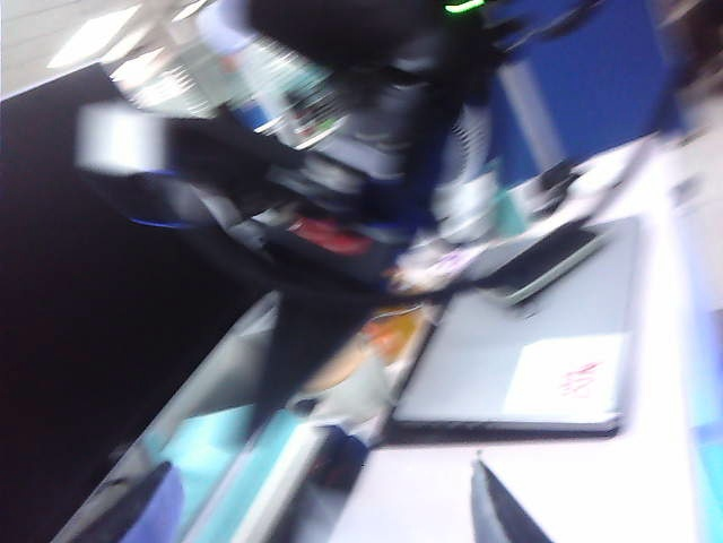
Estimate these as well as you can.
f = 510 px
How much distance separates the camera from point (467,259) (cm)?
Around 78.6 cm

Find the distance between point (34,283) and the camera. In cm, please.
Around 45.1 cm

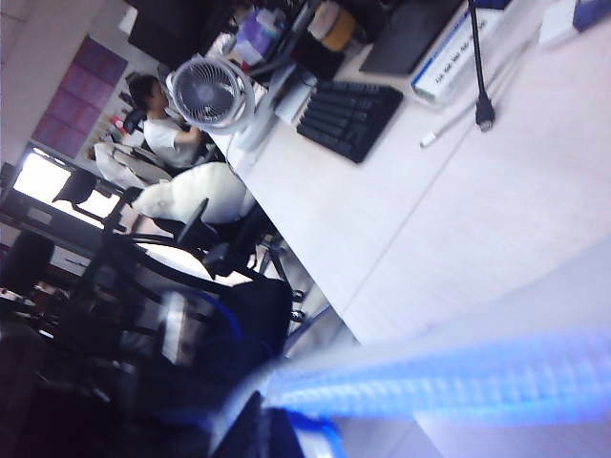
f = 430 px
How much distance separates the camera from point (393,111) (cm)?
Around 72.2 cm

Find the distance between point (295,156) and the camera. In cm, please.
Around 103.5 cm

